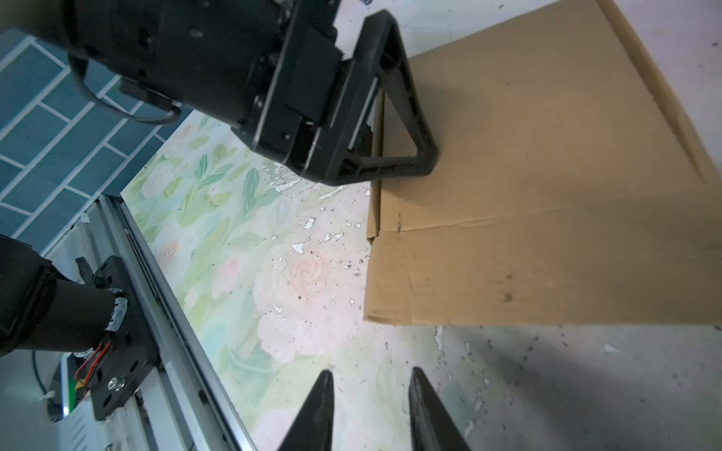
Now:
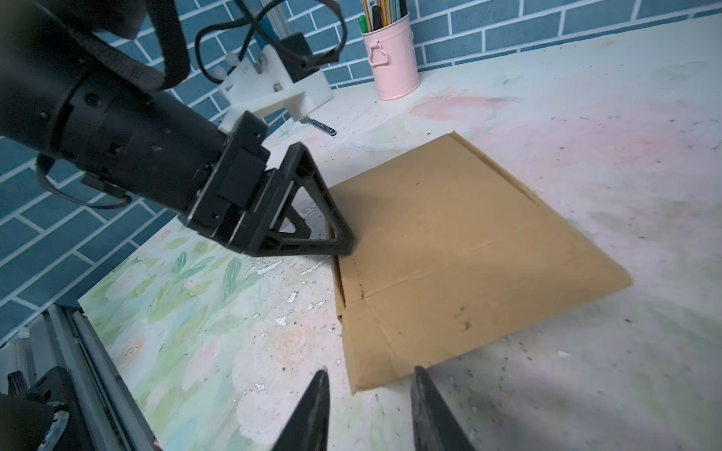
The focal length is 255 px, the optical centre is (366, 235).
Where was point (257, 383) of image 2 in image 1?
[275, 305]
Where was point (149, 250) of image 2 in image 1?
[173, 148]
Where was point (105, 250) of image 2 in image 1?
[134, 144]
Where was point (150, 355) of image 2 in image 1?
[184, 259]
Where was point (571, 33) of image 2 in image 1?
out of view
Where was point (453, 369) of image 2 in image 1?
[472, 336]
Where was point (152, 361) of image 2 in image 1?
[186, 265]
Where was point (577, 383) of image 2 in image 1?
[617, 384]
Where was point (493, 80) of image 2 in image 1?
out of view
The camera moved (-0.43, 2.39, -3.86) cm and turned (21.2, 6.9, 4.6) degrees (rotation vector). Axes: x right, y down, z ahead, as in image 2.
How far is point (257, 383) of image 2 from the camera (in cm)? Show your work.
In image 1: (275, 305)
Lens distortion: small, but non-square pixels can throw off triangulation
Depth ≈ 21.6 cm
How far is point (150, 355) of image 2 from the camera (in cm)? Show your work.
In image 1: (184, 259)
Lens distortion: small, but non-square pixels can throw off triangulation
Depth ≈ 28.2 cm
